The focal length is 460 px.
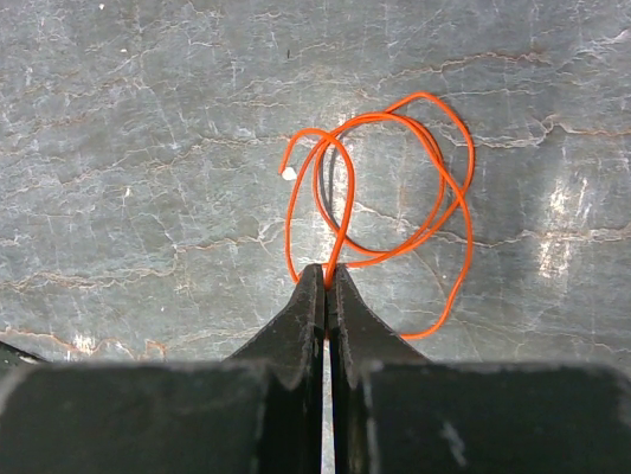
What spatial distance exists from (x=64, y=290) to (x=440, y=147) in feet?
0.787

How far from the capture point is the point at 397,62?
7.26 inches

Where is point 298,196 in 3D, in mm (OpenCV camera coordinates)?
(-7, -19, 213)

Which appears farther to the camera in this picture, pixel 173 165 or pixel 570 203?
pixel 173 165

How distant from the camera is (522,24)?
0.537 ft

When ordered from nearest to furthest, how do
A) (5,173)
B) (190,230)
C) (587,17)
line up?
(587,17)
(190,230)
(5,173)

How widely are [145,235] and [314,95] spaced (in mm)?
123

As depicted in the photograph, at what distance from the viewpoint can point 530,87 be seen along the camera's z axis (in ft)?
0.547

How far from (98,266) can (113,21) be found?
13.4 cm

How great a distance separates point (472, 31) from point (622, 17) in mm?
50

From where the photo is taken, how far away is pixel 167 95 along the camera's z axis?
0.231 meters

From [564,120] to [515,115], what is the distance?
1.7cm

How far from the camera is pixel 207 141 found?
22.7cm

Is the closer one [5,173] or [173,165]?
[173,165]

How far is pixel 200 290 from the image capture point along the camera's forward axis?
0.808 feet

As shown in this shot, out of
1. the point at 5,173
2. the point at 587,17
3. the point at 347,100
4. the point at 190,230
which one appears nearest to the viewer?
the point at 587,17

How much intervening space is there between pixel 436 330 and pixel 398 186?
64 millimetres

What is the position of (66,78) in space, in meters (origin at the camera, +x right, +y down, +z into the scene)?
(-0.137, -0.087, 0.256)

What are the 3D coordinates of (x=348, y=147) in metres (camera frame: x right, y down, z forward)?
(0.014, -0.039, 0.199)

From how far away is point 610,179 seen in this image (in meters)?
0.162

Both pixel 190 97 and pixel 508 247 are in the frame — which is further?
pixel 190 97

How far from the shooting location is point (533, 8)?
0.161 metres

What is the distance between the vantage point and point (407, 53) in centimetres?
18.2
